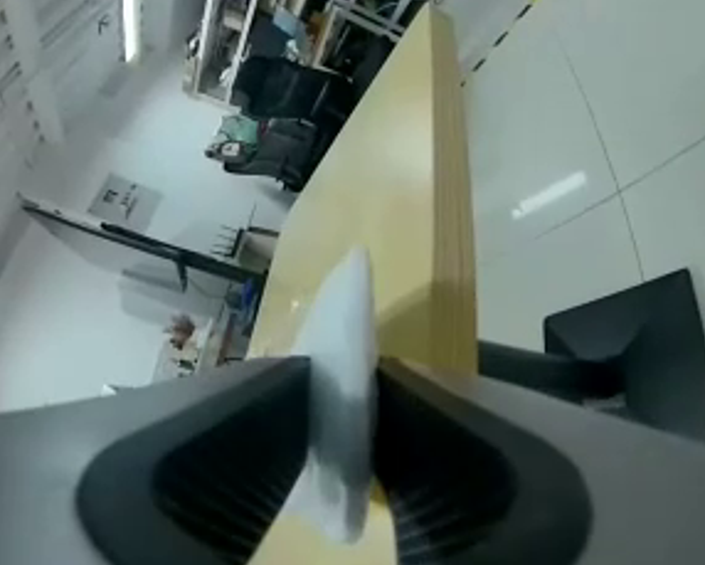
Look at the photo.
From this vantage point, how far off is the point at 107,161? Report lengths in feet. Round it. Number only.
10
Find out if the point at 205,188 is farther than 19 ft from the camera
no
So how far away from us is the point at 605,136 in this picture? Report lengths in feet. Round it. Number only.
3
So which is further, the point at 245,220 or the point at 183,358?
point at 245,220
Work out how far the point at 16,35 is from the camera's viewpoint. Report lengths in feet. Round it. Number only.
5
Could you check if the point at 462,13 is closer to the camera than 9 ft?
yes
Could you tell me how far apart the point at 183,358 and the point at 16,35 really are? Report lengths in feet. Round it. Number only.
8
